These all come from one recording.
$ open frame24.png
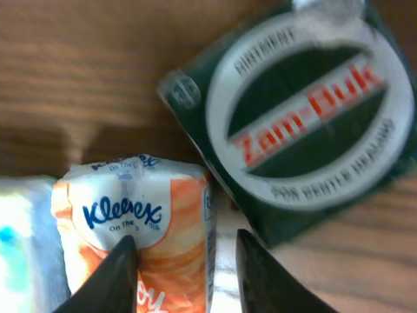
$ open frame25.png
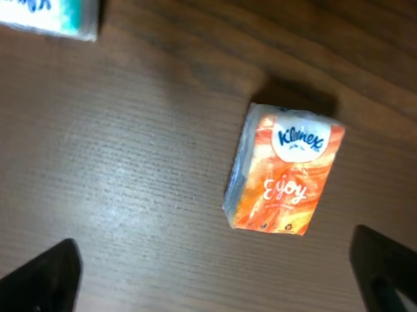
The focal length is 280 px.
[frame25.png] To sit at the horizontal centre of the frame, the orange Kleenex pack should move left.
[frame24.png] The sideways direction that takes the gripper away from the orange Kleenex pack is right.
